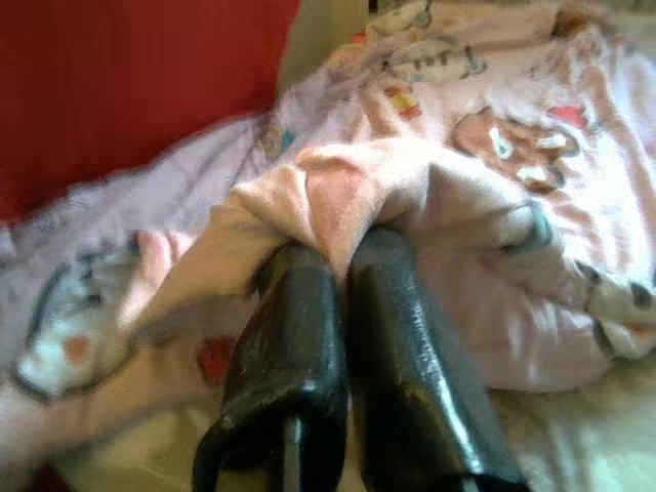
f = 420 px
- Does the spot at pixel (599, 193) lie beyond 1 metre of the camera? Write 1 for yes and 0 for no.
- 0
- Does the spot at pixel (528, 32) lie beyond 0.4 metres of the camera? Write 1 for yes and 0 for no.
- 1
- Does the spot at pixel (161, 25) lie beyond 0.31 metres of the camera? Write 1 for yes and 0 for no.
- 1
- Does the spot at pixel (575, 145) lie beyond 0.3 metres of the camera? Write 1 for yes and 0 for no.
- 1
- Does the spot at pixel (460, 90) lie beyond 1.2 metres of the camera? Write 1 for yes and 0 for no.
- 0
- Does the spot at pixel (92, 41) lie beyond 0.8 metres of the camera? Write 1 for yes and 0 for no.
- 0
